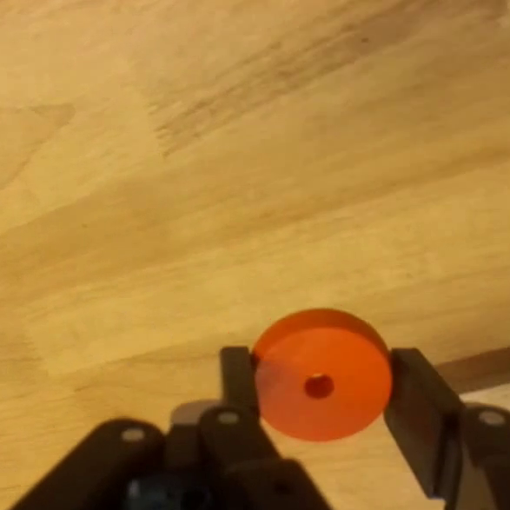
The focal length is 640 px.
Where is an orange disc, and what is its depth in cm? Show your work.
Location: (323, 357)
Endpoints: (315, 309), (330, 439)
Size in the image = √((330 − 315)² + (439 − 309)²) = 131 px
Actual size ≈ 3.5 cm
Depth = focal length × actual size / size in the image = 640 × 3.5 / 131 = 17.1 cm
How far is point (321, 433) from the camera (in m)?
0.169
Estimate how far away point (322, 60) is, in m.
0.225
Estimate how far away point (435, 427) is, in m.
0.135
